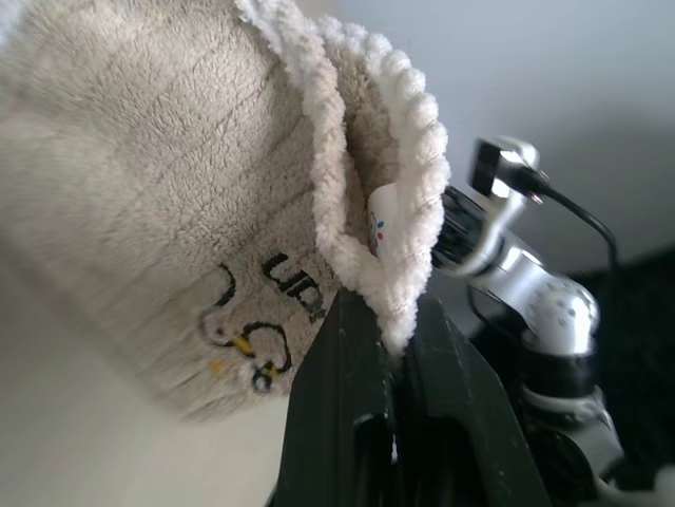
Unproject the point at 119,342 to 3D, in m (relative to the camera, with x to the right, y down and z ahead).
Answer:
(-0.075, 0.029, 0.141)

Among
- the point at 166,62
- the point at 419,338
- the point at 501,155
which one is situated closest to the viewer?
the point at 419,338

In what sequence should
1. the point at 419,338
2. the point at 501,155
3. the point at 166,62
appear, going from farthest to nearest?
the point at 501,155
the point at 166,62
the point at 419,338

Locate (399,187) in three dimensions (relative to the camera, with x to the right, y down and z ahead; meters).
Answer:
(0.012, -0.014, 0.081)

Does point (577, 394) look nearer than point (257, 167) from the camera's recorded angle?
No

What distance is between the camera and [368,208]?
8.8cm

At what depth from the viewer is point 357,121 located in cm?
9.7

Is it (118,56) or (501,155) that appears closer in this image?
(118,56)

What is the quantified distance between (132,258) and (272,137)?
2.34 inches

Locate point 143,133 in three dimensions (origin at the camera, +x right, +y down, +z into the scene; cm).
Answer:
(-5.4, -3.4, 11.5)

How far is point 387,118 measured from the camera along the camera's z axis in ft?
0.303

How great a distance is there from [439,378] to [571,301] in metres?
0.321

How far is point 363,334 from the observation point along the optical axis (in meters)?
0.067

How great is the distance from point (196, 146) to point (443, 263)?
0.250 m

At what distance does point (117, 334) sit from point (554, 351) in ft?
1.077

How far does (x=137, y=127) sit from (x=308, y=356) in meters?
0.087

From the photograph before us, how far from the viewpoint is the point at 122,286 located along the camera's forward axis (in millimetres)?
134

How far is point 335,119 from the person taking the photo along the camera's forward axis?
0.300 ft

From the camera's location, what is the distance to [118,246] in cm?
12.9

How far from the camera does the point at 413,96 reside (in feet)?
0.280

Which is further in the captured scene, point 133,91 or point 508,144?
point 508,144

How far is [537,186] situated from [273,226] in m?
0.236

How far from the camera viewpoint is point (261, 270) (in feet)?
0.399
